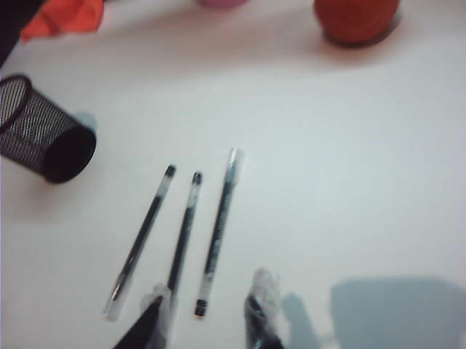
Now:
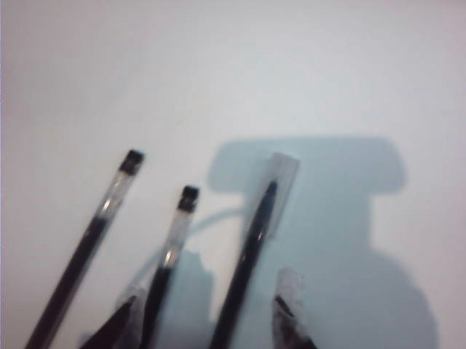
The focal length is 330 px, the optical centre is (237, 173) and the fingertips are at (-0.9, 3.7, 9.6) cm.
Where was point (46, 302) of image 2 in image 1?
[131, 246]
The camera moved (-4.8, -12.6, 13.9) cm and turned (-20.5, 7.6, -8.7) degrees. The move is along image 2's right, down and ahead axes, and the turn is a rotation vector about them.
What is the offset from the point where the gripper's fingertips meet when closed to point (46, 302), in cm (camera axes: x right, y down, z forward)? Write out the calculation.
Match in image 1: (131, 246)
Lens distortion: small
With the camera's turn undone = (131, 246) rotated by (20.5, -7.6, 8.7) degrees = (80, 106)
Parallax in y = 106 - 302 = -196 px
Pixels from centre = 106 - 173 = -67 px
Depth = (focal length × move down - pixels from centre × move ahead) / parallax = (330 × (-12.6) - (-67) × 13.9) / (-196) = (-4158 - (-931.3)) / (-196) = -3226.7 / (-196) = 16.5 cm
Right of the camera = (x - centre x) × depth / focal length = (46 - 237) × 16.5 / 330 = -9.6 cm
Down from the camera = (y - centre y) × depth / focal length = (302 - 173) × 16.5 / 330 = 6.5 cm
From the fingertips = (right, down, depth) - fingertips = (-9.6, 6.5, 16.5) - (-0.9, 3.7, 9.6) = (-8.7, 2.8, 6.9) cm
Between the fingers? no
